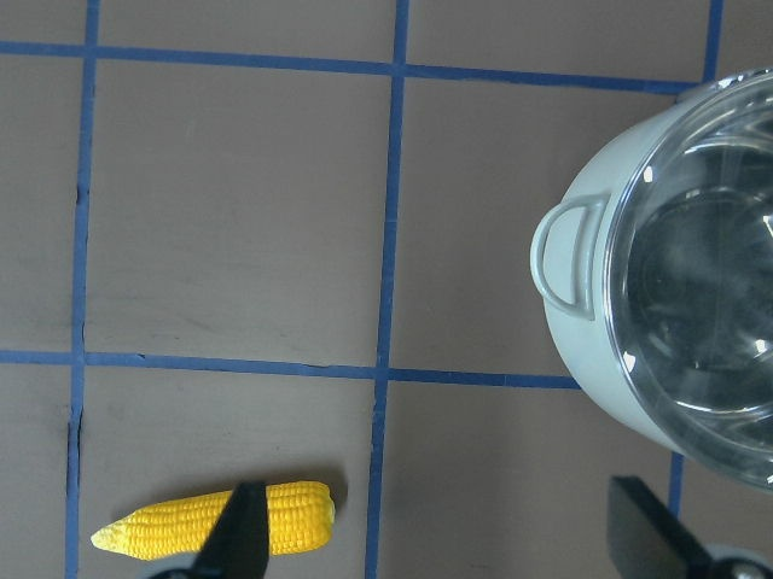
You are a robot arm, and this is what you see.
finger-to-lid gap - 31.9 centimetres
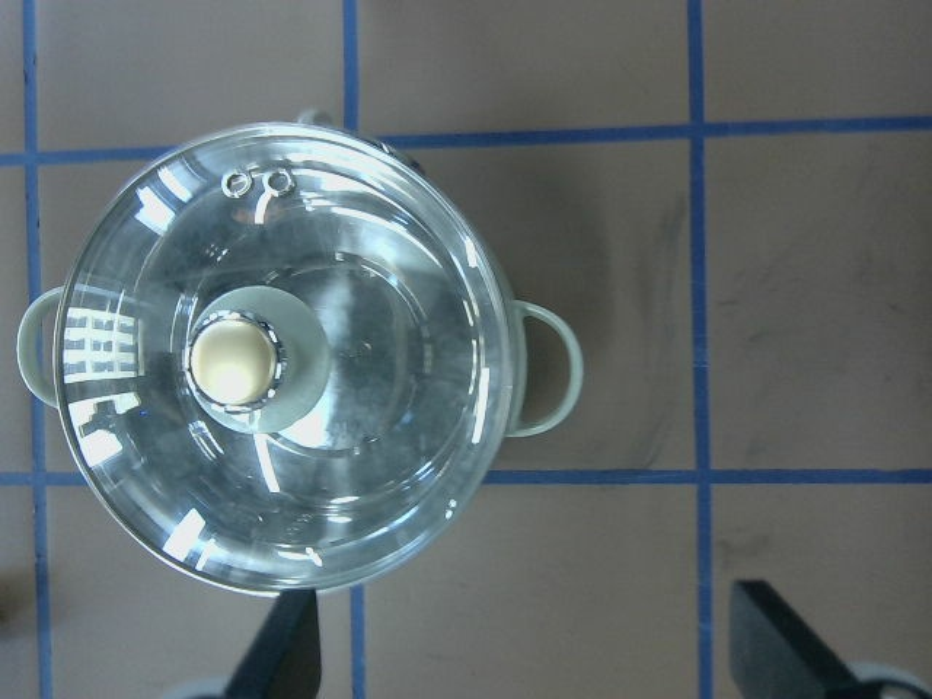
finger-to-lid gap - 17.9 centimetres
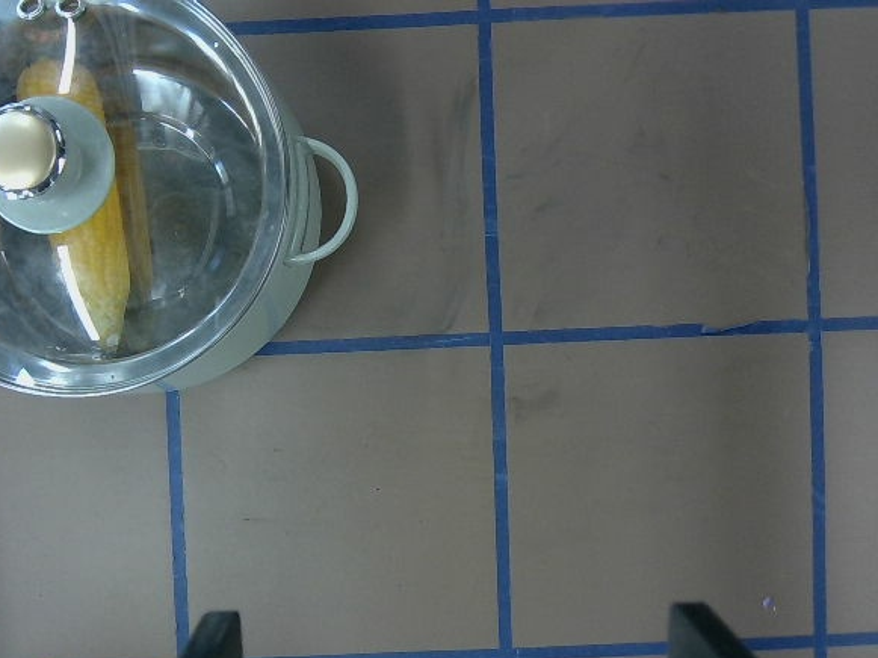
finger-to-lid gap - 30.2 centimetres
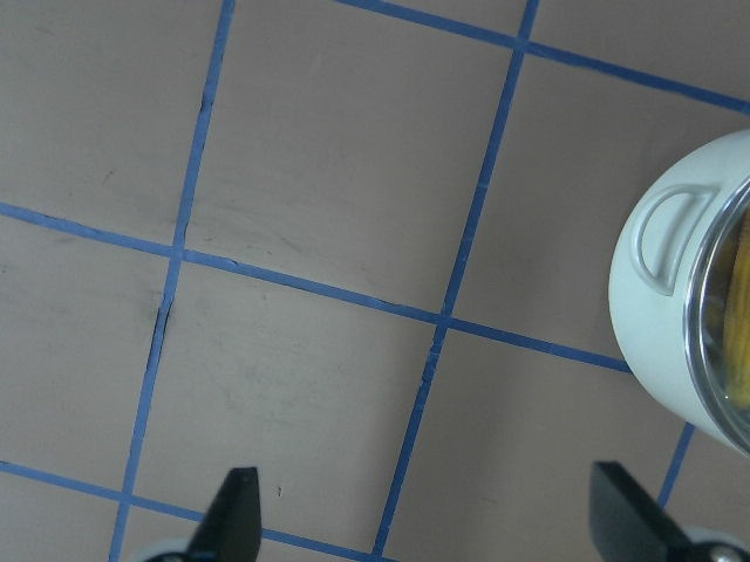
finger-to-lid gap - 35.9 centimetres
